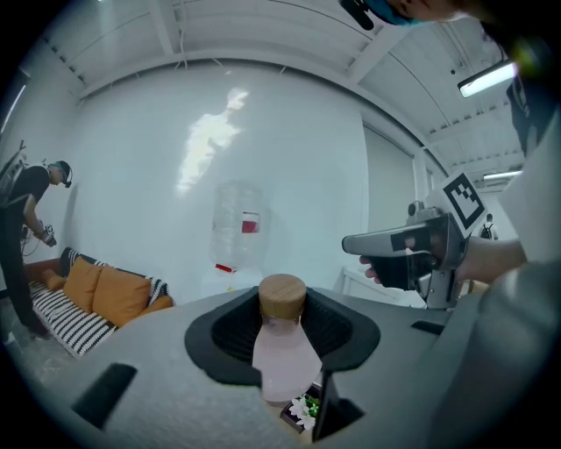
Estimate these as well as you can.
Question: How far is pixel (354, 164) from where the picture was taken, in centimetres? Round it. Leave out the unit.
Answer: 108

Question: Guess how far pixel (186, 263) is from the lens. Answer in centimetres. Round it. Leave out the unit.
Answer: 78

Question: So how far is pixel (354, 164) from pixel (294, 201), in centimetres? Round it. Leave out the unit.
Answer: 72

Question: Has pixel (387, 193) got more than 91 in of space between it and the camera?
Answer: Nope

